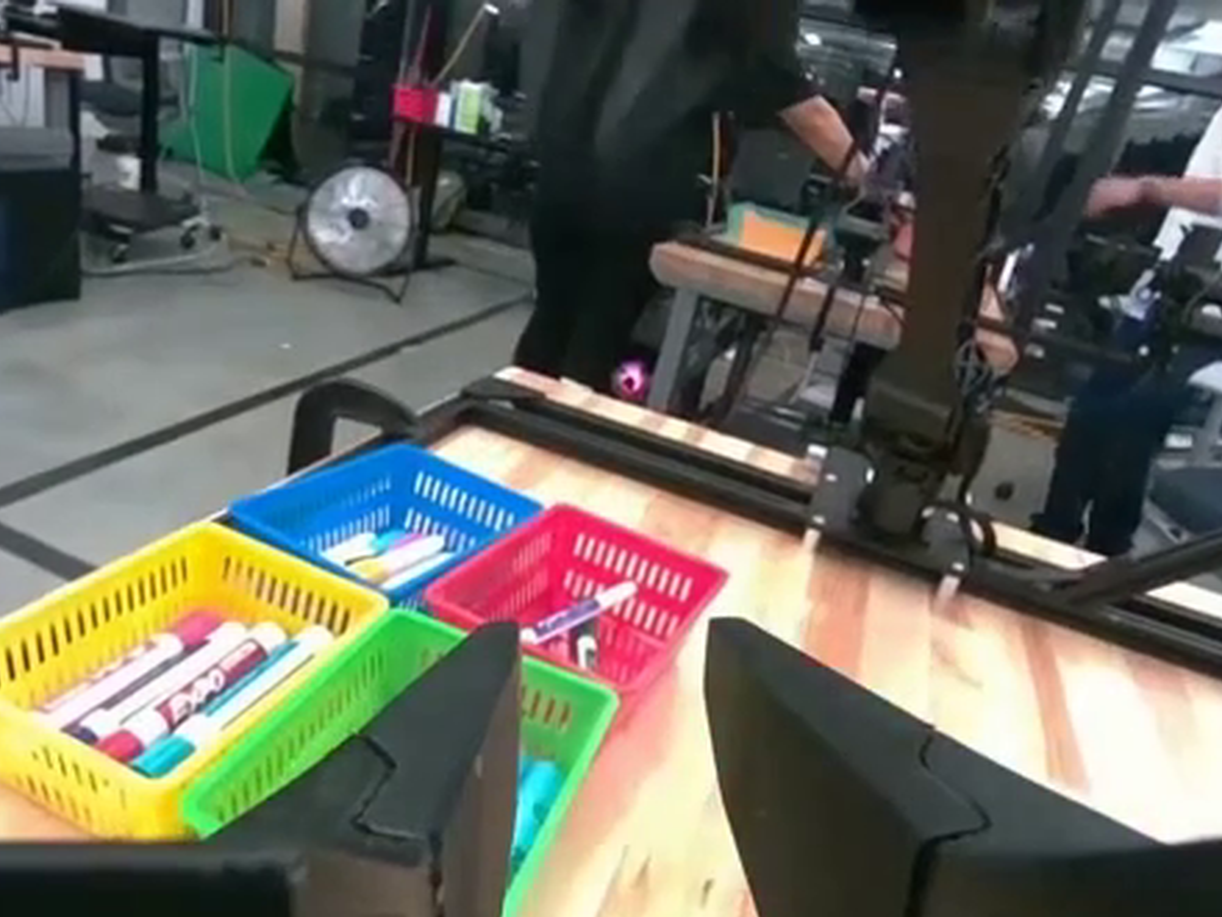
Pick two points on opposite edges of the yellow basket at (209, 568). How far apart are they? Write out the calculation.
Actual size ≈ 14.9 cm
Opposite edges: (19, 790), (244, 537)
Apparent size = √((244 − 19)² + (790 − 537)²) = 339 px
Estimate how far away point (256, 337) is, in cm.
361.2
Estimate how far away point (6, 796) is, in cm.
34.8
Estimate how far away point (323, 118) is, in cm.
514.6
